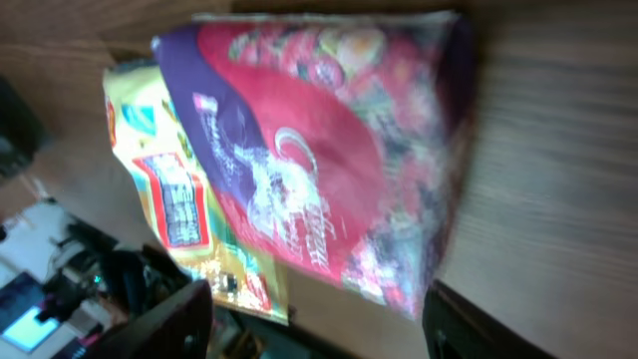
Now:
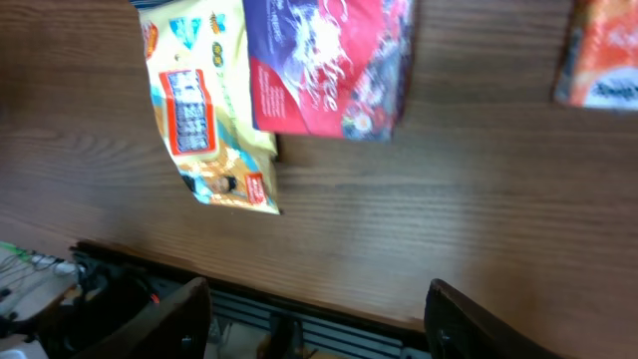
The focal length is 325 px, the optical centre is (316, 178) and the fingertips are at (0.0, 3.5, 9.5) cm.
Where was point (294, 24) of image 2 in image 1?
[245, 164]
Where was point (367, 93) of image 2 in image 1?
[372, 263]
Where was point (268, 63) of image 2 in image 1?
[230, 191]
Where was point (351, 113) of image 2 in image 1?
[352, 274]
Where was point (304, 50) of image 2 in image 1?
[267, 196]
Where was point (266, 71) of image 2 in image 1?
[231, 199]
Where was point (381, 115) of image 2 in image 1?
[396, 290]
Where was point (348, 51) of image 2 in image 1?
[333, 207]
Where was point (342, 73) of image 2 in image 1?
[331, 228]
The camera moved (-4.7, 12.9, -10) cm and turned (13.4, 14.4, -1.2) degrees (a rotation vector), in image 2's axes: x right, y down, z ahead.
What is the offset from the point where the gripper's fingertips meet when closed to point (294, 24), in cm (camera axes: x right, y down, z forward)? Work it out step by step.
Same point in image 1: (245, 164)
Lens distortion: small
With the camera's turn undone = (245, 164) rotated by (-13.4, -14.4, 1.2) degrees = (149, 241)
Disparity in y = 241 − 24 = 217 px
Pixels from centre = 241 − 178 = 63 px
Depth = (focal length × move down − pixels from centre × move ahead) ÷ disparity = (325 × 12.9 − 63 × (-10)) ÷ 217 = (4192.5 − (-630)) ÷ 217 = 4822.5 ÷ 217 = 22.2 cm
Right of the camera = (x − centre x) × depth ÷ focal length = (294 − 316) × 22.2 ÷ 325 = -1.5 cm
Down from the camera = (y − centre y) × depth ÷ focal length = (24 − 178) × 22.2 ÷ 325 = -10.5 cm
Offset = (right, down, depth) − fingertips = (-1.5, -10.5, 22.2) − (0.0, 3.5, 9.5) = (-1.5, -14.0, 12.7) cm
Between the fingers? no
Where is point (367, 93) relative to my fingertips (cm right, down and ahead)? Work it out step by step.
Same point in image 1: (372, 263)
Lens distortion: small
With the camera's turn undone = (372, 263) rotated by (-13.4, -14.4, 1.2) degrees = (288, 350)
Disparity in y = 350 − 93 = 257 px
Pixels from centre = 350 − 178 = 172 px
Depth = (focal length × move down − pixels from centre × move ahead) ÷ disparity = (325 × 12.9 − 172 × (-10)) ÷ 257 = (4192.5 − (-1720)) ÷ 257 = 5912.5 ÷ 257 = 23.0 cm
Right of the camera = (x − centre x) × depth ÷ focal length = (367 − 316) × 23.0 ÷ 325 = 3.6 cm
Down from the camera = (y − centre y) × depth ÷ focal length = (93 − 178) × 23.0 ÷ 325 = -6.0 cm
Offset = (right, down, depth) − fingertips = (3.6, -6.0, 23.0) − (0.0, 3.5, 9.5) = (3.6, -9.5, 13.5) cm
Between the fingers? no
